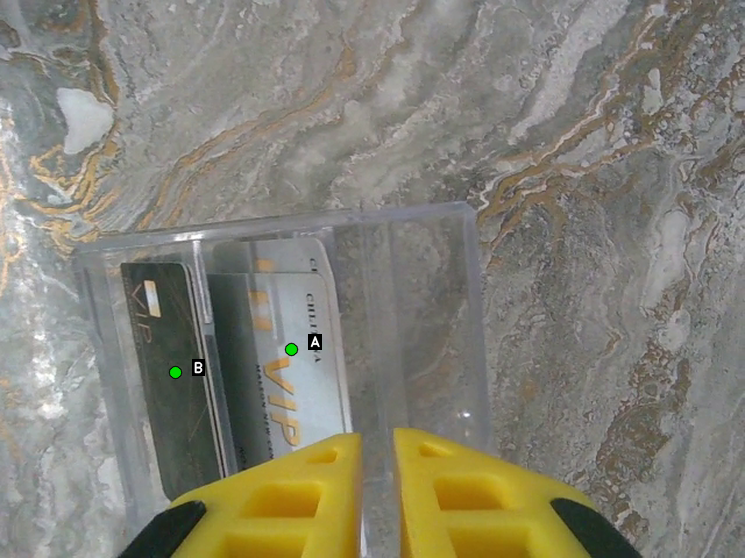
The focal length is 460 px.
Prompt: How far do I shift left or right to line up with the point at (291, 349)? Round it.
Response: 1 in left.

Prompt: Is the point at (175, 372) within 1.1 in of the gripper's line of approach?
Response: No.

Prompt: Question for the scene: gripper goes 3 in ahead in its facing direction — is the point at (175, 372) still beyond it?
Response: No.

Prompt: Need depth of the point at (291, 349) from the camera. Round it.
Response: 5 in.

